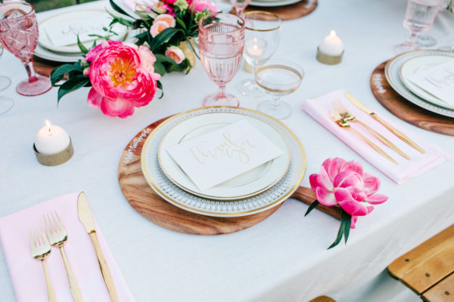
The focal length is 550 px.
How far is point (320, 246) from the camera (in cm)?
89.0
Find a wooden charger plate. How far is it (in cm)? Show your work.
Location: (177, 214)
Opposite edges: (118, 180), (339, 218)
Size in the image = √((339 - 118)² + (218 - 180)²) = 224 px
Real size ≈ 37.7 cm
Distance = focal length · real size / size in the image = 550 · 37.7 / 224 = 92.6 cm
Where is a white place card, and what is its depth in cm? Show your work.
Location: (224, 153)
Opposite edges: (178, 164), (272, 143)
Size in the image = √((272 - 178)² + (164 - 143)²) = 96 px
Real size ≈ 17.0 cm
Distance = focal length · real size / size in the image = 550 · 17.0 / 96 = 97.4 cm
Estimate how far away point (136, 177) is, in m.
0.970
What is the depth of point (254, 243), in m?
0.884
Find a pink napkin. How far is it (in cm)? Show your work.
Location: (366, 150)
Opposite edges: (306, 100), (430, 168)
Size in the image = √((430 - 306)² + (168 - 100)²) = 141 px
Real size ≈ 26.7 cm
Distance = focal length · real size / size in the image = 550 · 26.7 / 141 = 104.1 cm
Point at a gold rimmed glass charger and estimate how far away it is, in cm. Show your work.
Location: (222, 204)
Opposite edges: (142, 165), (304, 171)
Size in the image = √((304 - 142)² + (171 - 165)²) = 162 px
Real size ≈ 27.4 cm
Distance = focal length · real size / size in the image = 550 · 27.4 / 162 = 93.0 cm
